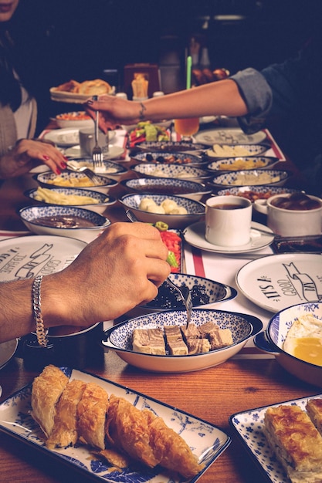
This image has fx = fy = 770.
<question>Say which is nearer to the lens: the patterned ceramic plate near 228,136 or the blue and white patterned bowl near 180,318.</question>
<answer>The blue and white patterned bowl.</answer>
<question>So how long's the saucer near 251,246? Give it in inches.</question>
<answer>5.6 inches.</answer>
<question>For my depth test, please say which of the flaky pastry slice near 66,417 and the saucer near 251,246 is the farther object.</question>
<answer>The saucer.</answer>
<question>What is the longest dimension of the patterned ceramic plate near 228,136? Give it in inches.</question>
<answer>7.7 inches.</answer>
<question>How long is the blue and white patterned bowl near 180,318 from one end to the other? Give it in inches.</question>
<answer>7.3 inches.</answer>
